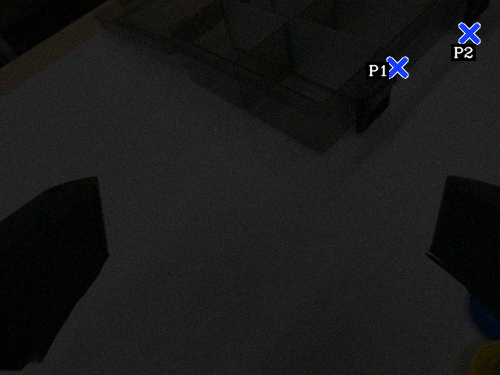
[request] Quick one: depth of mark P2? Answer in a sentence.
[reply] In this image, the depth of mark P2 is roughly 23.5 centimeters.
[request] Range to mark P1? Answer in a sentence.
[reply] The distance from the camera to mark P1 is 20.6 centimeters.
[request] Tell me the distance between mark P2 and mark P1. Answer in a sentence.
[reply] The direct distance between mark P2 and mark P1 works out to 7.7 centimeters.
